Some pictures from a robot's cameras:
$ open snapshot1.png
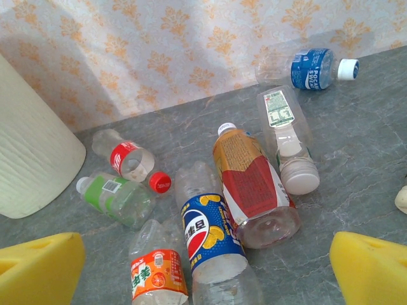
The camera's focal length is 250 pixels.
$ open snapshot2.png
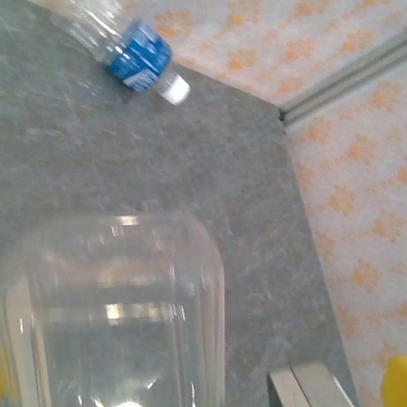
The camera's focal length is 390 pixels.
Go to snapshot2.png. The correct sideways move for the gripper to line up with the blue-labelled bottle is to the left.
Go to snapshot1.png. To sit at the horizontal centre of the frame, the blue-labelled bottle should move left.
